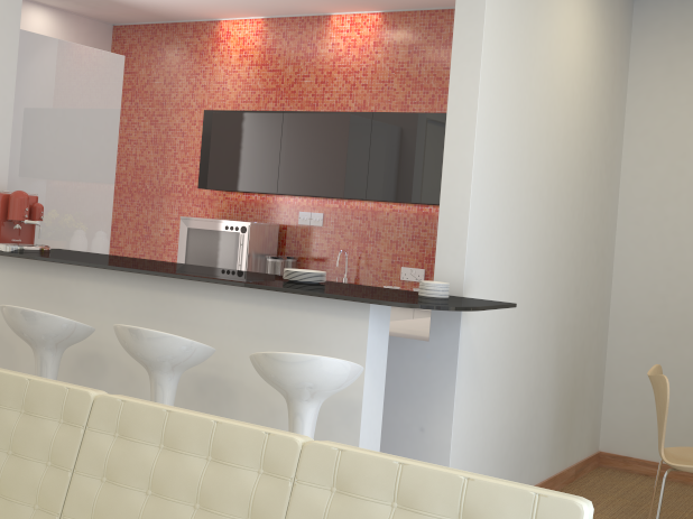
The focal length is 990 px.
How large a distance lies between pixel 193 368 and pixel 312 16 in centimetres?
423

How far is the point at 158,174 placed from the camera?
891 centimetres

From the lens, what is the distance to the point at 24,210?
17.5 feet

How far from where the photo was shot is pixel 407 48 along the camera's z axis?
7.64 meters

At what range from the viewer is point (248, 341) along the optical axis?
4557 mm

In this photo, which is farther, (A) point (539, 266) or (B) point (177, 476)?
(A) point (539, 266)

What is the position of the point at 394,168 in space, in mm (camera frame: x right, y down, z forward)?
(350, -670, 7297)

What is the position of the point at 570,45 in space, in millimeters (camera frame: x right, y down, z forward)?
(1288, -1235, 5712)

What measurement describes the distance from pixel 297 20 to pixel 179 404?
171 inches

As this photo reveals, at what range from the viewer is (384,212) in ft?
25.4

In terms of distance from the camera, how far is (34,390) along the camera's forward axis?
10.7 feet

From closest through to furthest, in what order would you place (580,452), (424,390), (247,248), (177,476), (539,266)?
(177,476)
(424,390)
(539,266)
(580,452)
(247,248)

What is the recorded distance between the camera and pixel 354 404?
14.0 feet

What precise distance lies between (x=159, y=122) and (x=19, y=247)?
3.78 meters

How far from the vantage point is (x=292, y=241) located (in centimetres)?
817

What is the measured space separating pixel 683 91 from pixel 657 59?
0.28 meters

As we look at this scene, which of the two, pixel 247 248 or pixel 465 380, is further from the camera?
pixel 247 248

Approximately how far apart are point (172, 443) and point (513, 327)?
2.75m

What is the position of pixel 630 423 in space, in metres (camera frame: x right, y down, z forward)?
(1.90, 1.09, 6.78)

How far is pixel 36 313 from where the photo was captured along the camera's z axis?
14.7 ft

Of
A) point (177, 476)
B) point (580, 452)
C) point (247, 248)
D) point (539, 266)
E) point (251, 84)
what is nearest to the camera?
point (177, 476)

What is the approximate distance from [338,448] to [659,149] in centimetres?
470

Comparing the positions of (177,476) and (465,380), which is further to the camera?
(465,380)
